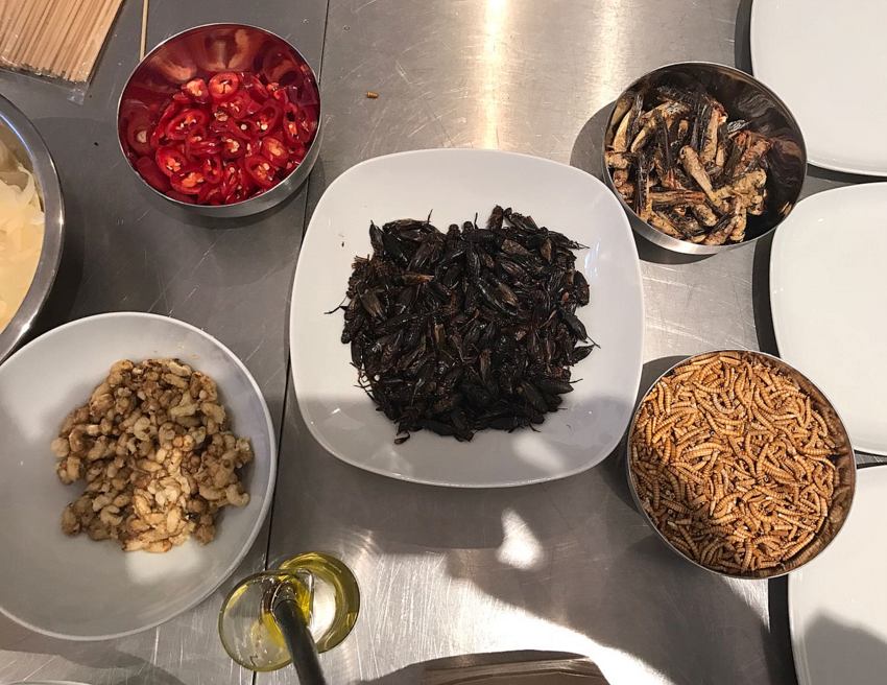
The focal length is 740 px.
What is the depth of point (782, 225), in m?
0.465
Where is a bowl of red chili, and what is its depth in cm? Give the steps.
Location: (221, 120)
Endpoints: (117, 122), (319, 116)
Size in pixels = √((319 − 117)² + (122 − 116)²) = 202 px
Actual size ≈ 12.2 cm
Distance = focal length × actual size / size in pixels = 740 × 12.2 / 202 = 44.7 cm
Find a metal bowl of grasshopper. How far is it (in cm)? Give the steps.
Location: (703, 158)
Endpoints: (607, 120), (799, 193)
Size in pixels = √((799 − 607)² + (193 − 120)²) = 205 px
Actual size ≈ 12.8 cm
Distance = focal length × actual size / size in pixels = 740 × 12.8 / 205 = 46.2 cm
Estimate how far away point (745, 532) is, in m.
0.406
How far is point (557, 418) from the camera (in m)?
0.426
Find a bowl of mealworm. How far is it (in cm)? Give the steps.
Location: (741, 465)
Endpoints: (657, 379), (822, 548)
Size in pixels = √((822 − 657)² + (548 − 379)²) = 236 px
Actual size ≈ 13.1 cm
Distance = focal length × actual size / size in pixels = 740 × 13.1 / 236 = 41.1 cm
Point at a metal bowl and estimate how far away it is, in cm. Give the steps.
Location: (840, 463)
Endpoints: (631, 419), (850, 498)
Size in pixels = √((850 − 631)² + (498 − 419)²) = 233 px
Actual size ≈ 12.7 cm
Distance = focal length × actual size / size in pixels = 740 × 12.7 / 233 = 40.3 cm
